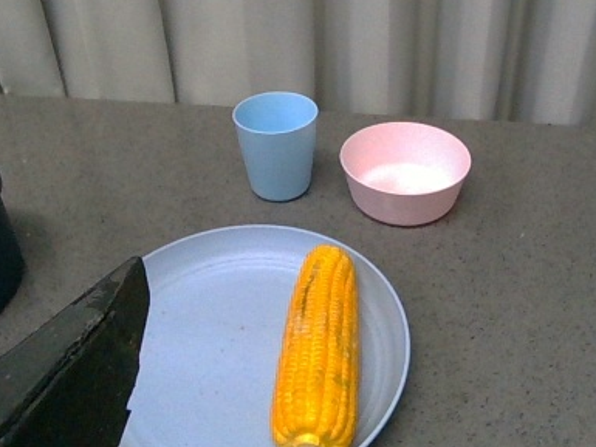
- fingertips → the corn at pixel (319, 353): 289 millimeters
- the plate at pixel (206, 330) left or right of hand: left
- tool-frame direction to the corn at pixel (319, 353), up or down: down
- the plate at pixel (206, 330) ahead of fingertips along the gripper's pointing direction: 232 millimeters
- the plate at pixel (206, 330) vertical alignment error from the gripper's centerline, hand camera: 269 millimeters down
